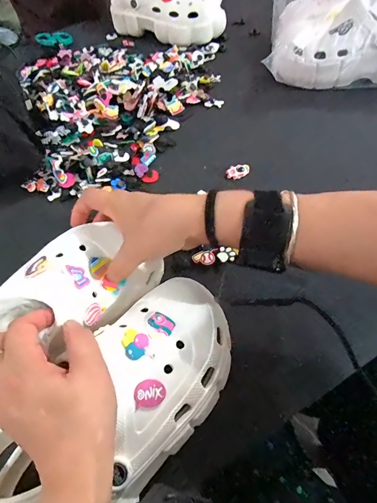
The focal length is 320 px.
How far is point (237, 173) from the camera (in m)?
0.48
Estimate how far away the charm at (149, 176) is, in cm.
50.2
